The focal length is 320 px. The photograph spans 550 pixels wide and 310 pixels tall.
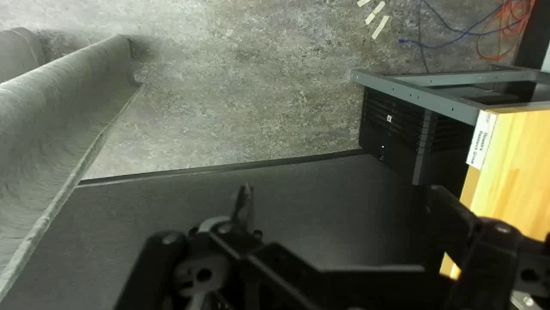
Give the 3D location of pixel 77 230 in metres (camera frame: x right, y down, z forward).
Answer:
(-0.916, 0.338, 1.451)

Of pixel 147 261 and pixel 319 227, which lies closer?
pixel 147 261

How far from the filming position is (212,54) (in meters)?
1.328

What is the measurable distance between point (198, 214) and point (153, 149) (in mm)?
391

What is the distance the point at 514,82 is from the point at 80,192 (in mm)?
2023

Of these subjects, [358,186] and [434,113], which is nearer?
[434,113]

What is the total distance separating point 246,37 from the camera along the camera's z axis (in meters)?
1.335

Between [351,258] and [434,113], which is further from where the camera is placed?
[351,258]

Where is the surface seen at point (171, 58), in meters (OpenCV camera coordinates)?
(-0.434, -0.401, 1.296)

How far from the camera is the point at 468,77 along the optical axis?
1354 millimetres

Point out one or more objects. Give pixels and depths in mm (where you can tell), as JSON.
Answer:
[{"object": "curtain", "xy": [56, 129]}, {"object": "floor", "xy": [236, 107], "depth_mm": 1440}]

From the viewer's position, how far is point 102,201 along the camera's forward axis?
1428 mm

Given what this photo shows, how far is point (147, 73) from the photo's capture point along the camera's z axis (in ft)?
4.241

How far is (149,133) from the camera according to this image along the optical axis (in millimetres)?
1389

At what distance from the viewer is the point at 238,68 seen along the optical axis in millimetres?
1376

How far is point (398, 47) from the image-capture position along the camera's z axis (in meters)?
1.524

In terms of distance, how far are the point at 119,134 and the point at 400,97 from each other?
116.0 centimetres

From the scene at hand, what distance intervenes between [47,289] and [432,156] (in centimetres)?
184.3
